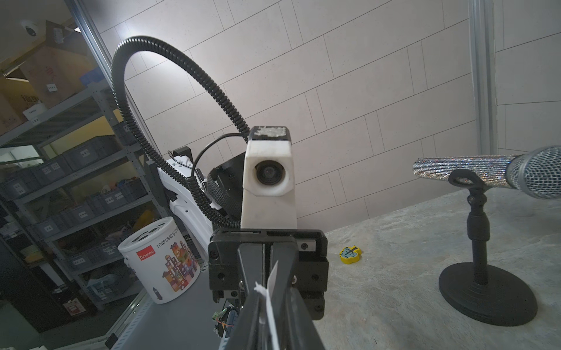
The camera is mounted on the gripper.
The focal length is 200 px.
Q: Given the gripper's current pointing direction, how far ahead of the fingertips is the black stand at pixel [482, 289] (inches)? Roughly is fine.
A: 6 in
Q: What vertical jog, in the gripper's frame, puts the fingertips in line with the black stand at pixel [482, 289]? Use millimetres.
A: down by 205 mm
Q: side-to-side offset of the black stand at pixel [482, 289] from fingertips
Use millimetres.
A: right by 354 mm
